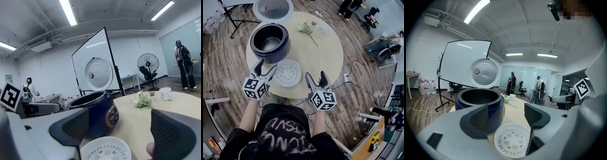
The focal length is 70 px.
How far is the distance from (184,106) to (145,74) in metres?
3.000

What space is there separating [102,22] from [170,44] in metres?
3.558

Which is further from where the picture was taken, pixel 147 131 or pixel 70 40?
pixel 70 40

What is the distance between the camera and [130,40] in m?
3.179

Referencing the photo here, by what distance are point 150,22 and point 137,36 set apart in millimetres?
1238

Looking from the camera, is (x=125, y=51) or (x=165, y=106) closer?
(x=165, y=106)

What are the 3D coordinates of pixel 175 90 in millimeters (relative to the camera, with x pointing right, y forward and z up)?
(2204, 1528, -400)

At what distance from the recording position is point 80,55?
145.1 cm

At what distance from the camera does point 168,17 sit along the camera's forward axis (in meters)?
1.822

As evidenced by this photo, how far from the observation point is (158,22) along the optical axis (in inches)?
99.06

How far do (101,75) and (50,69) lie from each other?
3696mm

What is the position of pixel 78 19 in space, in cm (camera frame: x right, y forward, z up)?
(-108.0, 266.8, 252.0)

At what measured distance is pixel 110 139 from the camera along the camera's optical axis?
29.3 cm

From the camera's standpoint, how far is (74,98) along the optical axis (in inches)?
120.08

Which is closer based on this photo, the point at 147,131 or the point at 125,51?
the point at 147,131

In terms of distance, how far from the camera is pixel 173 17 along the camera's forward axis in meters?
1.562

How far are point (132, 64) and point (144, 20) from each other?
2.092 m

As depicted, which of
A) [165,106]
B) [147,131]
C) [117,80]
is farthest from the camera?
[117,80]

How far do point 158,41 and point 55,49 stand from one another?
18.034 ft

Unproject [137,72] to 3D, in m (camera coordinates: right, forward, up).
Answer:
(1.761, 3.223, 0.355)

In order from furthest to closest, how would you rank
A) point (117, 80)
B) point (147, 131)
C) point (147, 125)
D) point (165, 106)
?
1. point (117, 80)
2. point (165, 106)
3. point (147, 125)
4. point (147, 131)

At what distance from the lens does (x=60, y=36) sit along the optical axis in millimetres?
2683

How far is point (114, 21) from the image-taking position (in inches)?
114.05
